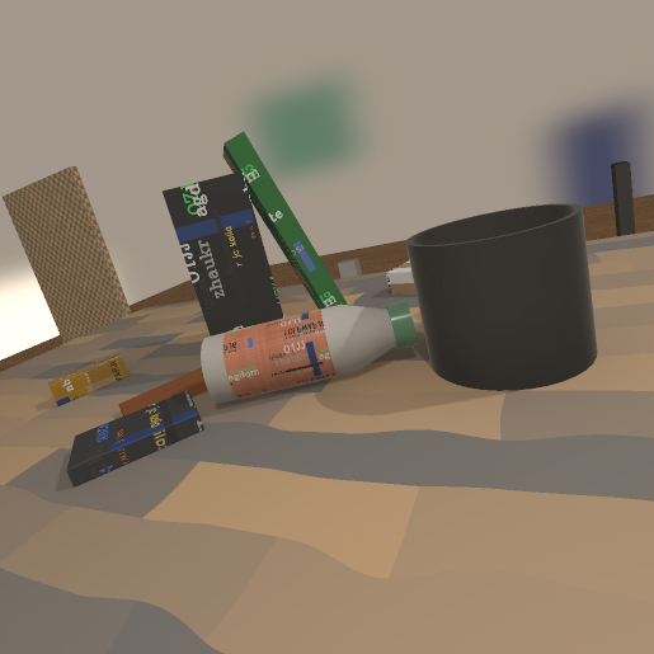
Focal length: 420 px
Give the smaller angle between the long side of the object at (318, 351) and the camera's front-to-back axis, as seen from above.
87°
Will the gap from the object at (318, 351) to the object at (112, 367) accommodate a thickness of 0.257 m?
No
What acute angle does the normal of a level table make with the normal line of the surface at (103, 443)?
0°
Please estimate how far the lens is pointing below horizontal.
18°
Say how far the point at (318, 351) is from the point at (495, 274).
0.112 m
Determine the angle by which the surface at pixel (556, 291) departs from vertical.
0°
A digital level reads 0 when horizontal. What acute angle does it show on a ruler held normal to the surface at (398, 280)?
0°
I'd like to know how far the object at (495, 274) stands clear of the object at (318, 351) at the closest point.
0.005 m
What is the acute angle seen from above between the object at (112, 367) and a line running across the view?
39°
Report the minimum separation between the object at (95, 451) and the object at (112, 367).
0.120 m
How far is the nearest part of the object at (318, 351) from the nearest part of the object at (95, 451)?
0.011 m
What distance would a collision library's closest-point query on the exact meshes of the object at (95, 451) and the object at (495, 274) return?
0.144 m
